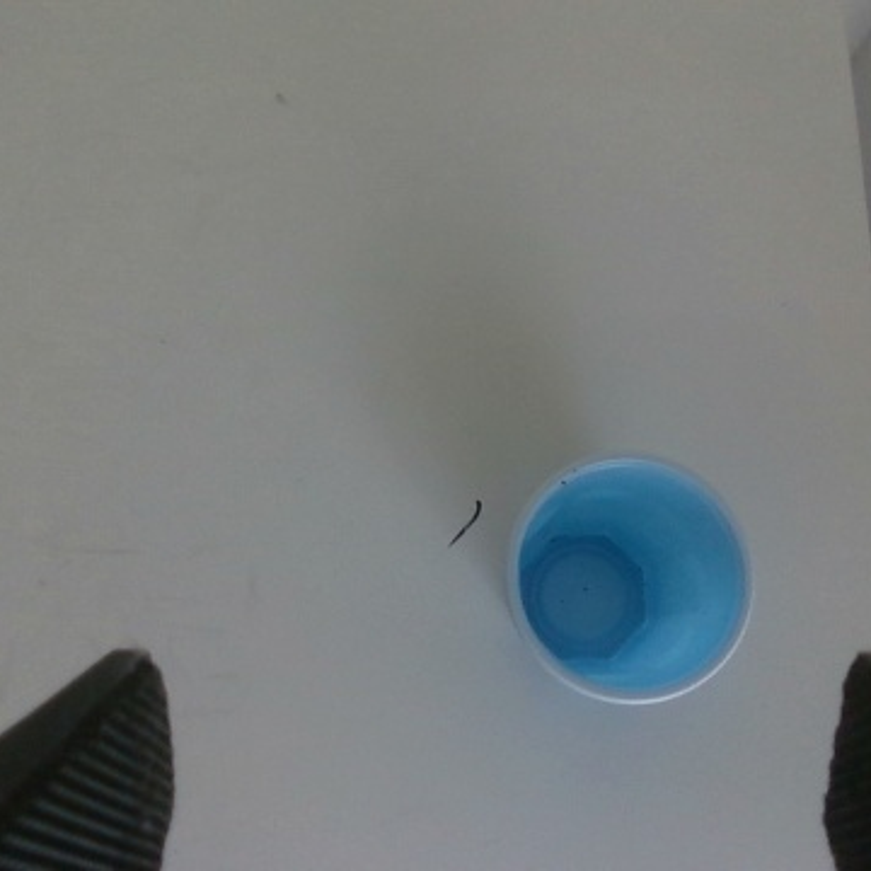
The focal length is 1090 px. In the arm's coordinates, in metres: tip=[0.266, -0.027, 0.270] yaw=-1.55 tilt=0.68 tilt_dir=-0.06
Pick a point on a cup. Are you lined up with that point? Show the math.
Cup: pixel (627, 581)
Spot straight below the gripper: (414, 784)
Offset right in the image ≈ 0.073 m
Offset up in the image ≈ 0.067 m
Image right, in the arm's axes = (cos(yaw), sin(yaw)) = (cos(-1.55), sin(-1.55)) = (0.021, -1.000)
Image up, in the arm's axes = (-sin(yaw), cos(yaw)) = (1.000, 0.021)
Move = offset right · image right + offset up · image up = 0.073 · (0.021, -1.000) + 0.067 · (1.000, 0.021) = (0.069, -0.072) m
Goal = tip + move = (0.266, -0.027) + (0.069, -0.072) = (0.335, -0.099) m
Distance to move = √(0.069² + (-0.072)²) = 0.100 m
Lined up (within 0.02 m)? 0.100 ≥ 0.02, so no
